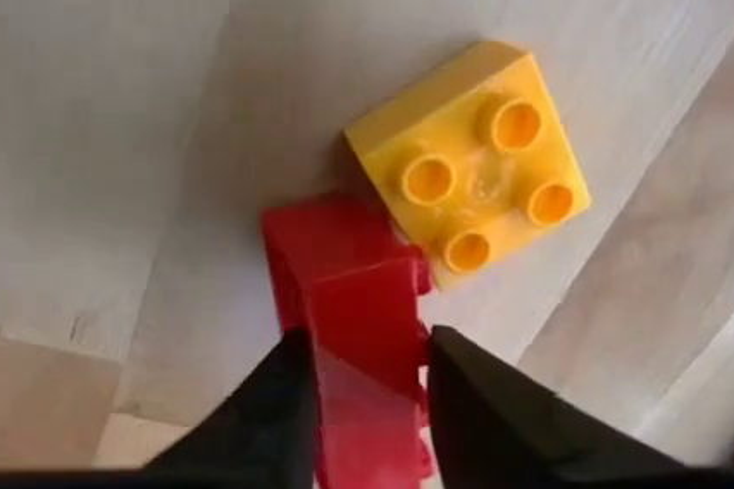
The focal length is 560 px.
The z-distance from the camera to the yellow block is nine centimetres.
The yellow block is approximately three centimetres in width.
